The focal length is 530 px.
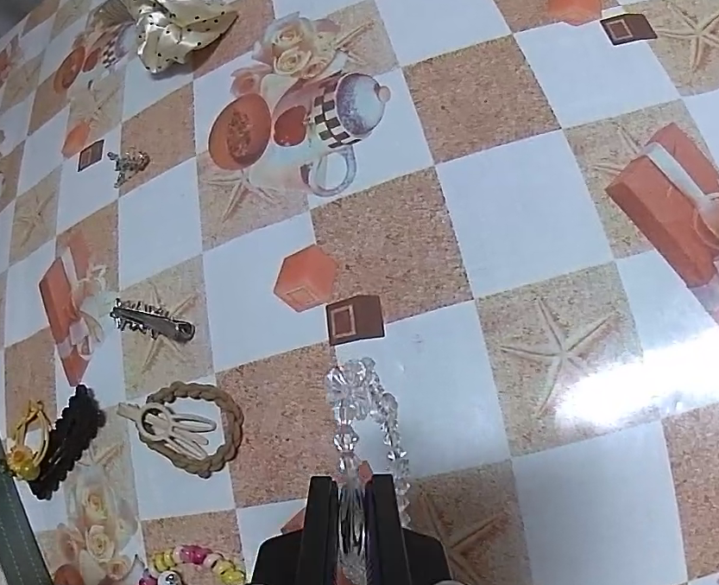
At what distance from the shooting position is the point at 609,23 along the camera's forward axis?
229 millimetres

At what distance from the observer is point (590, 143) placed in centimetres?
21.7

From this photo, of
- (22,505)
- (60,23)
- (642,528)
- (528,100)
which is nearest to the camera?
(642,528)

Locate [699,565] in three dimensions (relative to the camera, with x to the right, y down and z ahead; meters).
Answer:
(0.133, 0.099, 0.153)

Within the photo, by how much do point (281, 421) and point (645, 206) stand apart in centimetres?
18.6

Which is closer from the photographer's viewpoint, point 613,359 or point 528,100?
point 613,359

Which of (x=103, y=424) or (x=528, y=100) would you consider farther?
(x=103, y=424)

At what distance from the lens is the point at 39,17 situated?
48.3 cm

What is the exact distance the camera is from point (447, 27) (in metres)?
0.262

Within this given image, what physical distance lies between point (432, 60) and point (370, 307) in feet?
0.443

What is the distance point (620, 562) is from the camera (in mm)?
166

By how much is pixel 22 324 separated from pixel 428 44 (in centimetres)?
32.0

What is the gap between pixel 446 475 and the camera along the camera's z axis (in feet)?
0.658

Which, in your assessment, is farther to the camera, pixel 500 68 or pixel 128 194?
pixel 128 194

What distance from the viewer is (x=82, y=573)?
25.0cm

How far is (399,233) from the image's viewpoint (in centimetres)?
23.7

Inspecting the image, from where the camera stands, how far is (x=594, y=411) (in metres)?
0.187

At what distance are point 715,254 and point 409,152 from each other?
0.146m

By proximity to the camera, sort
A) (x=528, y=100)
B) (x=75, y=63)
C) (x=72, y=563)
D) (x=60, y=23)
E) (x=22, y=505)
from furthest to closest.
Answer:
(x=60, y=23) > (x=75, y=63) > (x=22, y=505) > (x=72, y=563) > (x=528, y=100)

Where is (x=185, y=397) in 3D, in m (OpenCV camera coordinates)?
(-0.088, 0.051, 0.254)

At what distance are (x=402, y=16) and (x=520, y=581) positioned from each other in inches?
11.35

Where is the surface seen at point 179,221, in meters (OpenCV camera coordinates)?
(-0.101, -0.042, 0.288)

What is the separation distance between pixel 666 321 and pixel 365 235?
0.137 m
